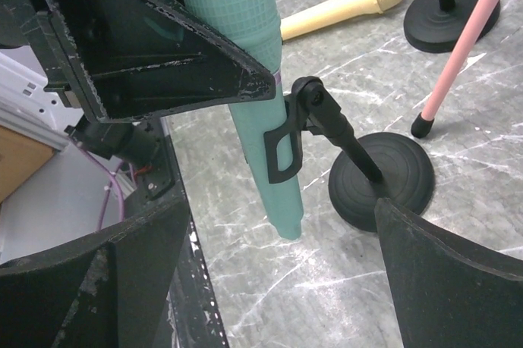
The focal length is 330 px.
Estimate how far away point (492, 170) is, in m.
0.318
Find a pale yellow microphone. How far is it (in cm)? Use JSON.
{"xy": [347, 4], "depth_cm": 47.3}
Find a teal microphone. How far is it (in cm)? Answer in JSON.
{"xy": [235, 7], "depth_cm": 14.7}
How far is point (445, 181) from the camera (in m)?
0.335
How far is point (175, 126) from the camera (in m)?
0.608
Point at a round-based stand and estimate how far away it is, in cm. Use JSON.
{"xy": [398, 155], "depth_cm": 35.4}
